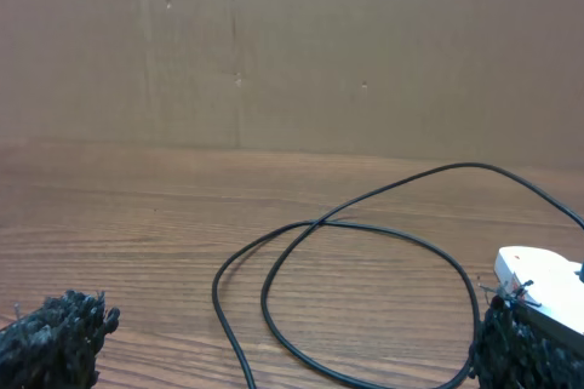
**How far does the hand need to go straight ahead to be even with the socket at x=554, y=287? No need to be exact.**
15 centimeters

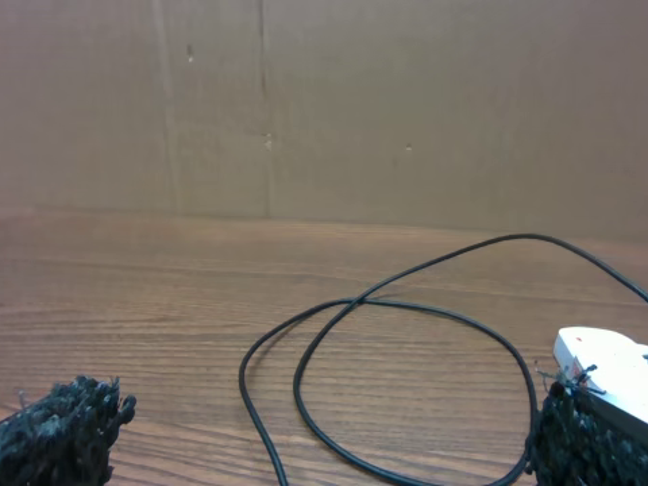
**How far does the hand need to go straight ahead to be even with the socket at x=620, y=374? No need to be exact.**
15 centimeters

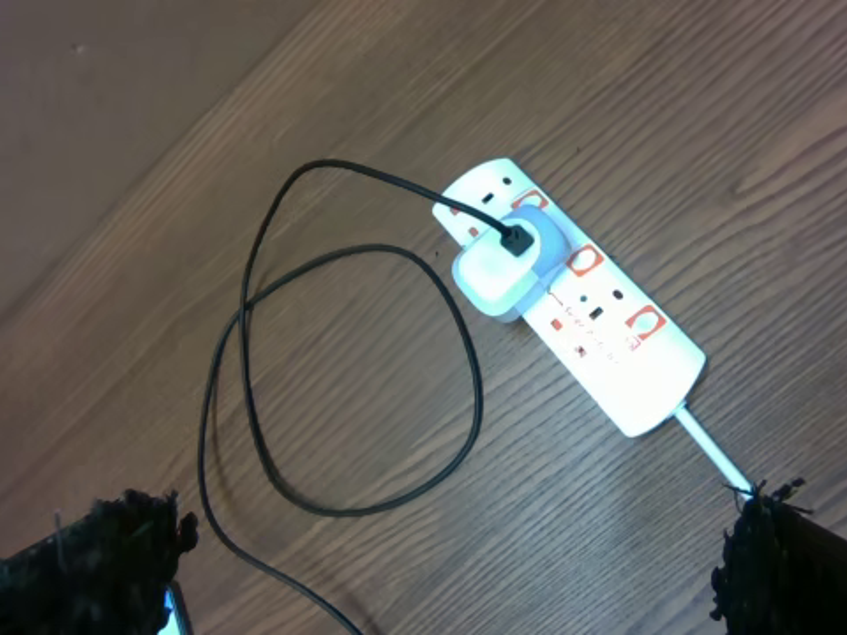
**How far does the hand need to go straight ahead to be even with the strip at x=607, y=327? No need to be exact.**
24 centimeters

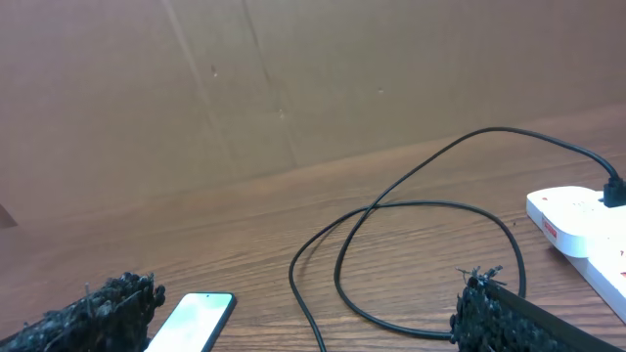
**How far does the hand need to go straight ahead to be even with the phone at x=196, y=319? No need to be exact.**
18 centimeters

